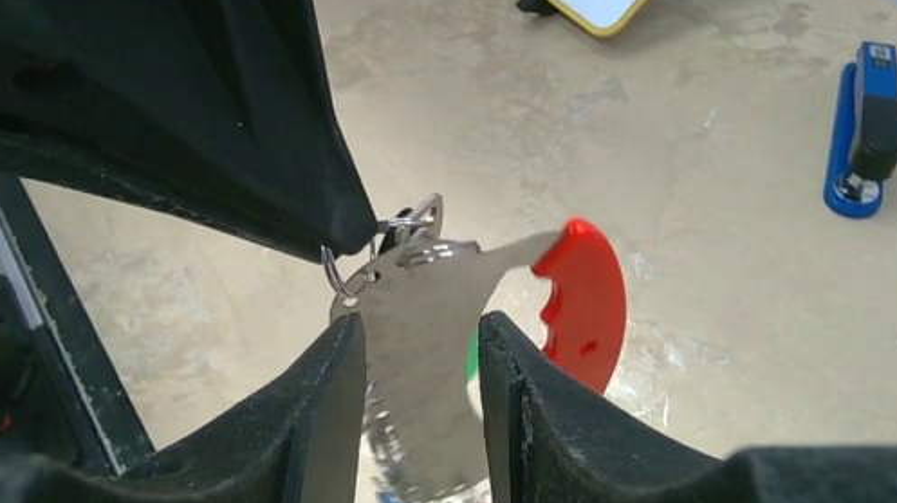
| the red tag forward offset from the gripper tips along the gripper's axis | 37 millimetres |
| the red tag sideways correction | Right: 52 millimetres |
| the blue stapler at <867, 145> offset from gripper (L/R) | Right: 299 millimetres |
| remaining stroke from the fingertips to the blue stapler at <867, 145> | 260 millimetres |
